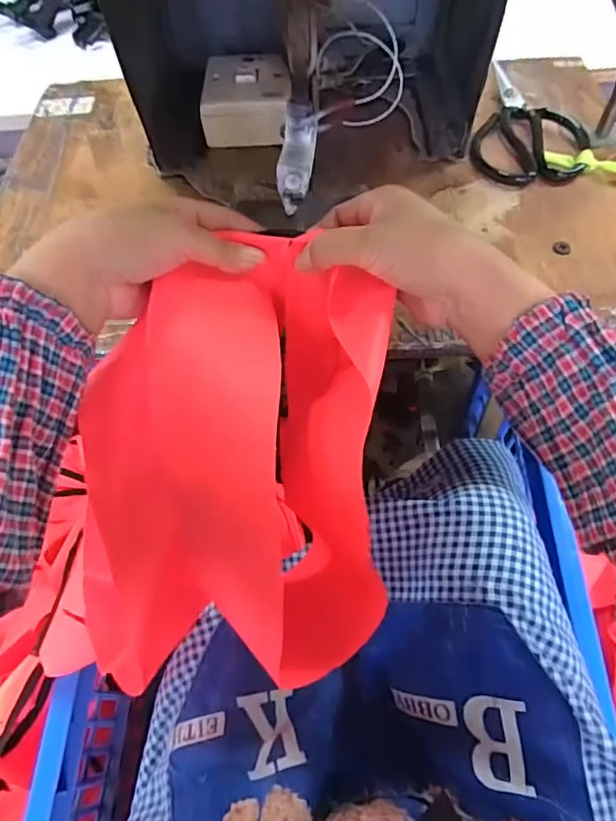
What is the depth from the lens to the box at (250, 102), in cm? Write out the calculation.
Edges: (244, 55), (244, 147)
Real span parallel to the image plane ≈ 9.1 cm
Span in the image = 147 − 55 = 92 px
Focal length ≈ 520 px
Depth = focal length × real span / span in the image = 520 × 9.1 / 92 = 51.4 cm
